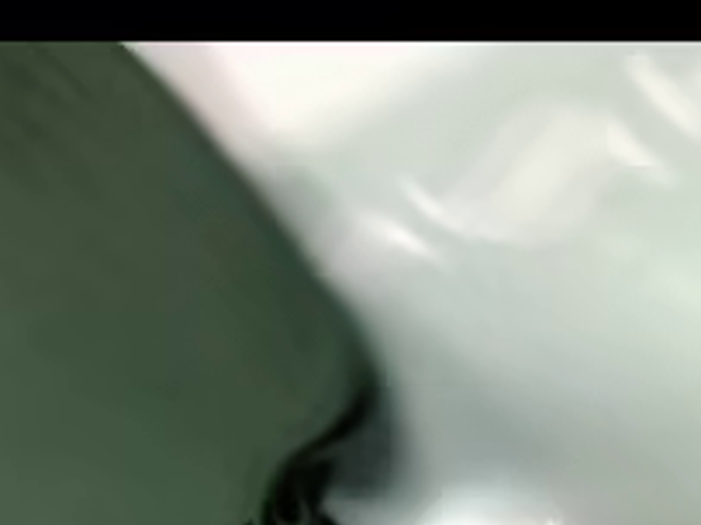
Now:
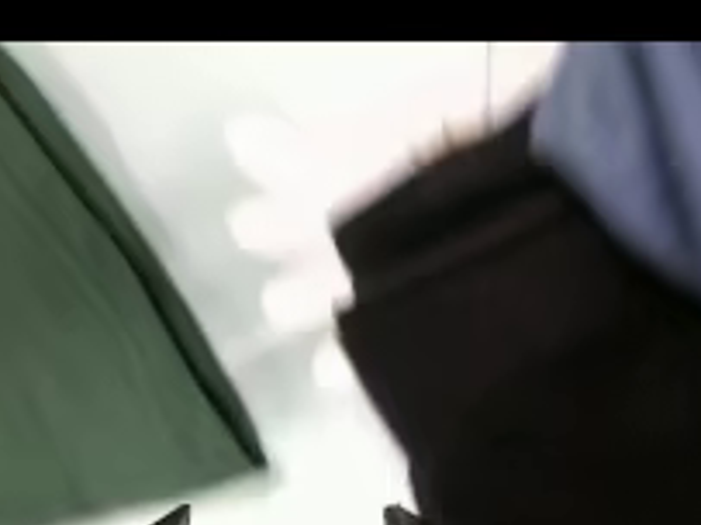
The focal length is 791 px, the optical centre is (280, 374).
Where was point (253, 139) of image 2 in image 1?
out of view
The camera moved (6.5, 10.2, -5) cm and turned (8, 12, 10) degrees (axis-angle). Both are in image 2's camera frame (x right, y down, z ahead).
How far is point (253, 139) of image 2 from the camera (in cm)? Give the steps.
Same point in image 1: out of view, so can't triangulate
Depth by eye: about 18.8 cm
